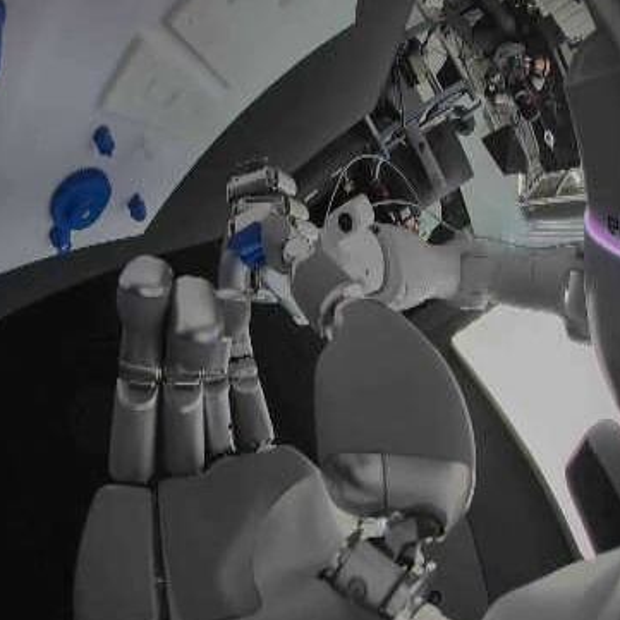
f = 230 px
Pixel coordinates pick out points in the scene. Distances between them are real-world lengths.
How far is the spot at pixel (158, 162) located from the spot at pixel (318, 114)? 326 mm.
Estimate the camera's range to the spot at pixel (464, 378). 1923 mm.
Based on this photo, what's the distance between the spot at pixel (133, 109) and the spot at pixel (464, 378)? 2504 mm.
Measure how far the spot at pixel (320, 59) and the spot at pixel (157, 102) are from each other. 218 mm.
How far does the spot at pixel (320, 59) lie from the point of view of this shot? 237 mm.
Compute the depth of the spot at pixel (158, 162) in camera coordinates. 200 mm.
